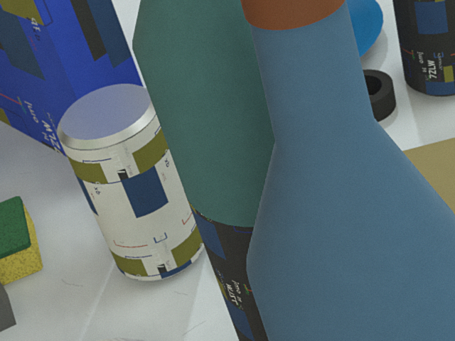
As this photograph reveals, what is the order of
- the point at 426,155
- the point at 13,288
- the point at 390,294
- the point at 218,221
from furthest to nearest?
the point at 13,288, the point at 426,155, the point at 218,221, the point at 390,294

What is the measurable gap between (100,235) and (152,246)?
0.295ft

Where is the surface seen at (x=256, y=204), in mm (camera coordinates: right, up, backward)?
(12, -14, -373)

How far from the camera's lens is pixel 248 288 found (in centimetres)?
41.2

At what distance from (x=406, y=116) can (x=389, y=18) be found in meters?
0.15

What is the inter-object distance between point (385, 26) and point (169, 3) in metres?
0.48

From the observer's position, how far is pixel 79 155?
537 mm

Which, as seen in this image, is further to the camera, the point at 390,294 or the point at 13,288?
the point at 13,288

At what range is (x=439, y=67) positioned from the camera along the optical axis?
2.162 ft

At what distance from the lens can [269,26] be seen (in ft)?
0.81

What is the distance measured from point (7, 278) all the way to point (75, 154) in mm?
143

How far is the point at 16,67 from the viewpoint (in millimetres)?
707

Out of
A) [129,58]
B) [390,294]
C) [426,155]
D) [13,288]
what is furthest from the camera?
[129,58]

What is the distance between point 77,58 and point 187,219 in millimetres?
151

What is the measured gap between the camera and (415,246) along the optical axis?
0.28 metres

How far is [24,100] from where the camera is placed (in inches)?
29.16

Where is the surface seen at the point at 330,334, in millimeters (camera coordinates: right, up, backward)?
(33, -53, -288)

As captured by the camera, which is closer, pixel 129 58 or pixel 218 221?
pixel 218 221

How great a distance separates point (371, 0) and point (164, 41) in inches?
18.83

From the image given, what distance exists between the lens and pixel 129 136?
0.53 metres

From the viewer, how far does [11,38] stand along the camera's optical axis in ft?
2.23

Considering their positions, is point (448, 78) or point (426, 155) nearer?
point (426, 155)

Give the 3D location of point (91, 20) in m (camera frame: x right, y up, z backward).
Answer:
(-0.098, 0.107, -0.641)
